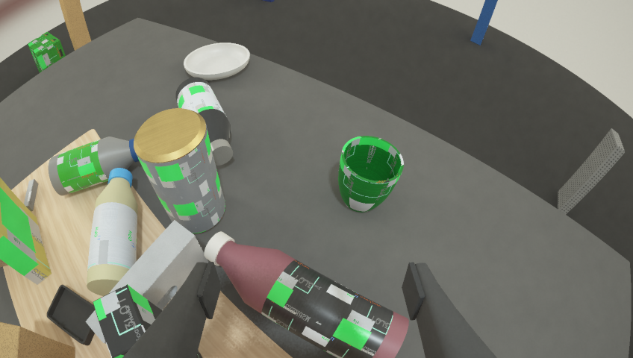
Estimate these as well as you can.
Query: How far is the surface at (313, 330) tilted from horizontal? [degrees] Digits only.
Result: 50
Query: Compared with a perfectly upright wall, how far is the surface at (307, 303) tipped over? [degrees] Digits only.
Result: 75
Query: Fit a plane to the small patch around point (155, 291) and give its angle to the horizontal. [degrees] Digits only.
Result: 90
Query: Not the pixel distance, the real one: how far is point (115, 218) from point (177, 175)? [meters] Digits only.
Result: 0.10
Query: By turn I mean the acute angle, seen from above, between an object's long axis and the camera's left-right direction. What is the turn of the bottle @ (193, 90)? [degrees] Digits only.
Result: 60
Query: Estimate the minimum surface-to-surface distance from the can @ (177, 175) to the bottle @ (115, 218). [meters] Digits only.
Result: 0.03
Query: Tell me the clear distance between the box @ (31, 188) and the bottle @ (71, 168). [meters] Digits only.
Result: 0.06
